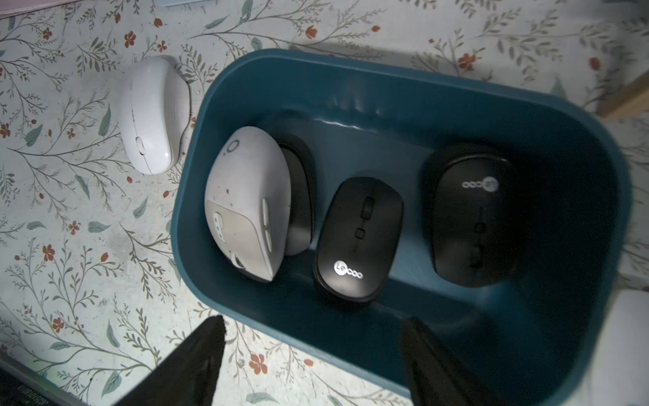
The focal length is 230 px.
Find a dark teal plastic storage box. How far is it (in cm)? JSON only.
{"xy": [350, 67], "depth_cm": 13.4}
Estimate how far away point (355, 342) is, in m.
0.15
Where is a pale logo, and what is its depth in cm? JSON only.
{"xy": [341, 269], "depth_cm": 16.5}
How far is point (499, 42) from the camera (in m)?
0.18
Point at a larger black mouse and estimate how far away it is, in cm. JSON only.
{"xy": [474, 215], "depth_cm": 14.9}
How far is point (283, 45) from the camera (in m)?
0.22
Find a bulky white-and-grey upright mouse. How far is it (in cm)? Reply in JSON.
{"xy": [246, 204], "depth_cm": 13.8}
